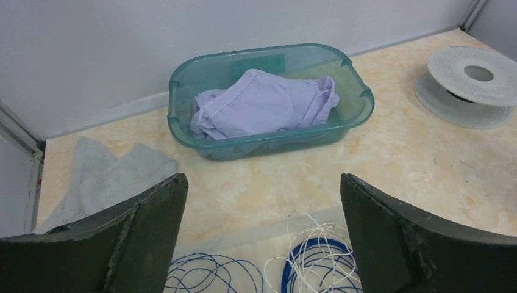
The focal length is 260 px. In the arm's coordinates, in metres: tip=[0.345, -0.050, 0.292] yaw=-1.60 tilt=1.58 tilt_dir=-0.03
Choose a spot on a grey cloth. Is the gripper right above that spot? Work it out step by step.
Grey cloth: pixel (103, 171)
Where the gripper would land: (274, 292)
Error right in the picture ≈ -0.296 m
Error up in the picture ≈ 0.184 m
Picture right, in the arm's axes = (cos(yaw), sin(yaw)) = (cos(-1.60), sin(-1.60)) = (-0.029, -1.000)
Picture up, in the arm's axes = (-sin(yaw), cos(yaw)) = (1.000, -0.029)
Move = error right × picture right + error up × picture up = -0.296 × (-0.029, -1.000) + 0.184 × (1.000, -0.029) = (0.193, 0.291) m
Target = tip + move = (0.345, -0.050) + (0.193, 0.291) = (0.538, 0.241) m
Length of the move = √(0.193² + 0.291²) = 0.349 m
Lined up (within 0.02 m)? 0.349 ≥ 0.02, so no
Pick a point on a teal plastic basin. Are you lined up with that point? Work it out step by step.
Teal plastic basin: pixel (360, 110)
Where the gripper would land: (274, 292)
Error right in the picture ≈ 0.163 m
Error up in the picture ≈ 0.278 m
Picture right, in the arm's axes = (cos(yaw), sin(yaw)) = (cos(-1.60), sin(-1.60)) = (-0.029, -1.000)
Picture up, in the arm's axes = (-sin(yaw), cos(yaw)) = (1.000, -0.029)
Move = error right × picture right + error up × picture up = 0.163 × (-0.029, -1.000) + 0.278 × (1.000, -0.029) = (0.273, -0.171) m
Target = tip + move = (0.345, -0.050) + (0.273, -0.171) = (0.618, -0.221) m
Length of the move = √(0.273² + (-0.171)²) = 0.322 m
Lined up (within 0.02 m)? 0.322 ≥ 0.02, so no
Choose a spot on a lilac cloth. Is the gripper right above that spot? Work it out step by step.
Lilac cloth: pixel (262, 104)
Where the gripper would land: (274, 292)
Error right in the picture ≈ -0.012 m
Error up in the picture ≈ 0.274 m
Picture right, in the arm's axes = (cos(yaw), sin(yaw)) = (cos(-1.60), sin(-1.60)) = (-0.029, -1.000)
Picture up, in the arm's axes = (-sin(yaw), cos(yaw)) = (1.000, -0.029)
Move = error right × picture right + error up × picture up = -0.012 × (-0.029, -1.000) + 0.274 × (1.000, -0.029) = (0.274, 0.004) m
Target = tip + move = (0.345, -0.050) + (0.274, 0.004) = (0.619, -0.046) m
Length of the move = √(0.274² + 0.004²) = 0.274 m
Lined up (within 0.02 m)? 0.274 ≥ 0.02, so no
